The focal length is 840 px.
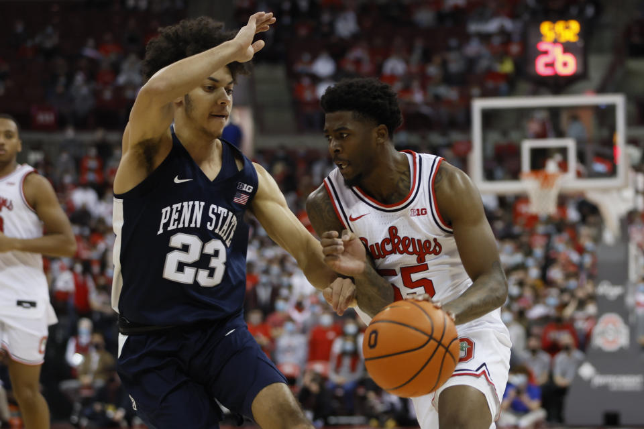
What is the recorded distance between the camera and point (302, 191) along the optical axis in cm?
1897

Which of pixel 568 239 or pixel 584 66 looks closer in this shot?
pixel 584 66

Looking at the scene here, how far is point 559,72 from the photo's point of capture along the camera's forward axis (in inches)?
476

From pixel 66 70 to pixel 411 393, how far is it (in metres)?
20.4

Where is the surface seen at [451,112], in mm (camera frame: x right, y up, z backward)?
(3199, 2534, -20812)

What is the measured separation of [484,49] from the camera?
877 inches

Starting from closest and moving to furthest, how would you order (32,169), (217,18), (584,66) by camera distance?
(32,169), (584,66), (217,18)

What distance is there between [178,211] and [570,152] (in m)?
9.54

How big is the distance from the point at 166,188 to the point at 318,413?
8.28 meters

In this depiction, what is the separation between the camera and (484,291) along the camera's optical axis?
4.00m

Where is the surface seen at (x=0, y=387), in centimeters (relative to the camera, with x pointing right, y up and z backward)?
(-311, -167, -813)

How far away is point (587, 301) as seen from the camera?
521 inches

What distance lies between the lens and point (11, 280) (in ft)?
19.5

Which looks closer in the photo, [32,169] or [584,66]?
[32,169]

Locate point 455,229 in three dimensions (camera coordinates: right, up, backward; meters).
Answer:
(0.67, -0.08, -4.20)

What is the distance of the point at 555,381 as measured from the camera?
1168 cm

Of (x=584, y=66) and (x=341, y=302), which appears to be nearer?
(x=341, y=302)

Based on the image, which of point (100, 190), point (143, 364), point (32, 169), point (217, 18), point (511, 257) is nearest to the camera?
point (143, 364)

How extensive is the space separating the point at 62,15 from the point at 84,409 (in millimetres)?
15251

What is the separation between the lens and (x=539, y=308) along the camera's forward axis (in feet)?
44.2

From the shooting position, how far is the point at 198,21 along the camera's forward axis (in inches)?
165

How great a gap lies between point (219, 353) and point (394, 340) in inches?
32.0

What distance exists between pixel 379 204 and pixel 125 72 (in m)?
19.1
